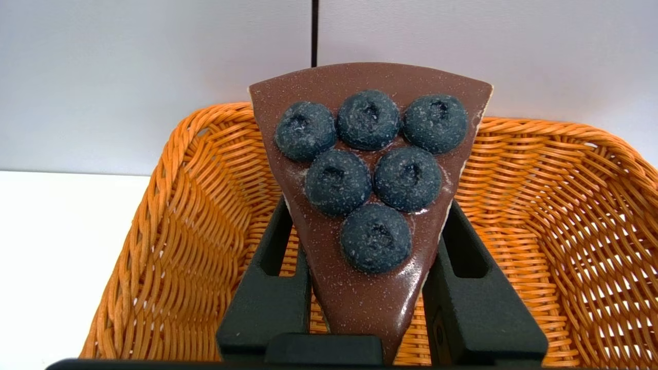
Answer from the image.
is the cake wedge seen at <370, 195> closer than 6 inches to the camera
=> Yes.
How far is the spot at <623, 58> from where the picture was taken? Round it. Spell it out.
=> Eight inches.
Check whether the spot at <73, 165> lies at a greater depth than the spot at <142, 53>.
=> Yes.
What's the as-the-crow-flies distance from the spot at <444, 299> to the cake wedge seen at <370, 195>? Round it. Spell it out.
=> One inch.
